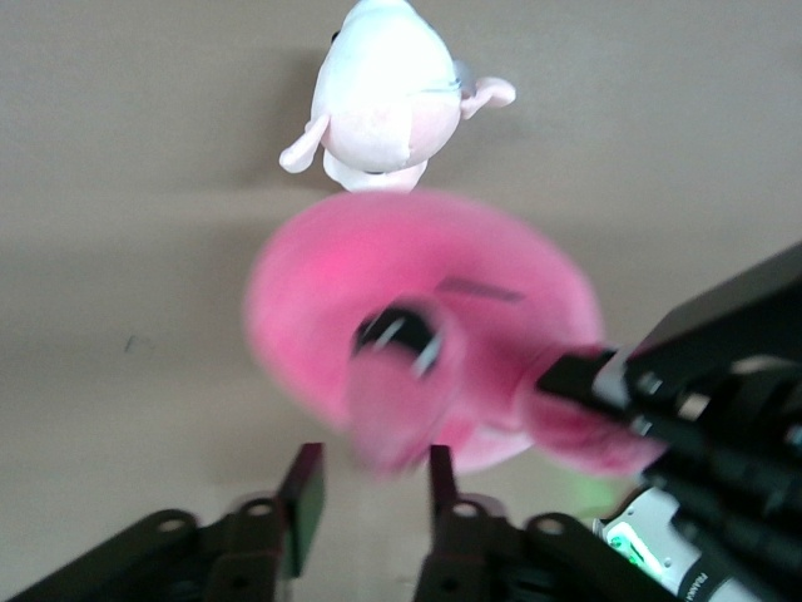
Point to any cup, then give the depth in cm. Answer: Not in view.
What left-right and up-down translation of the end effector aligns it with the toy located at (414,326), leaving depth alone, in cm? Use signs: + is right and up. Answer: 1.4, 4.7
